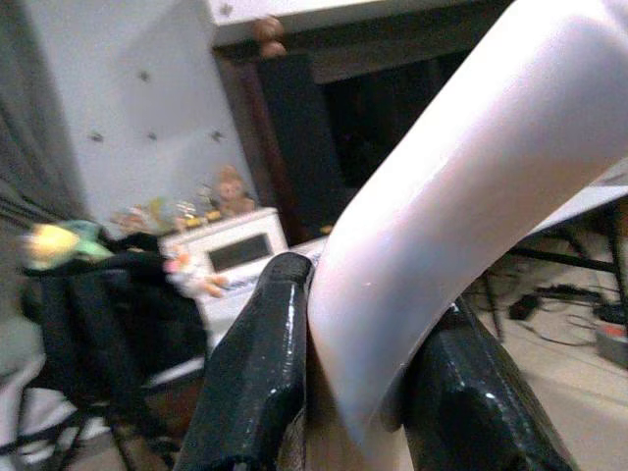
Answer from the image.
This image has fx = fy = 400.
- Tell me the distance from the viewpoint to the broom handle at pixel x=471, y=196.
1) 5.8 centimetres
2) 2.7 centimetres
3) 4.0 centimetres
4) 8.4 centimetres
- 1)
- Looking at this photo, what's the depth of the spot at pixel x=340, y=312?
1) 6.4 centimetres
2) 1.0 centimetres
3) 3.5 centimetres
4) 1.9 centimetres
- 1)
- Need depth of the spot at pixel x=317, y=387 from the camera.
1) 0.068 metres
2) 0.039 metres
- 1)
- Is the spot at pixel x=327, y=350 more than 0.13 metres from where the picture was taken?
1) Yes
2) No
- 2)
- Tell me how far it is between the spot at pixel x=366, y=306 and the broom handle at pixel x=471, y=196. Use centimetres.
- 2.3 centimetres
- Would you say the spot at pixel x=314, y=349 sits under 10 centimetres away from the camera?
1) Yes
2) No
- 1)
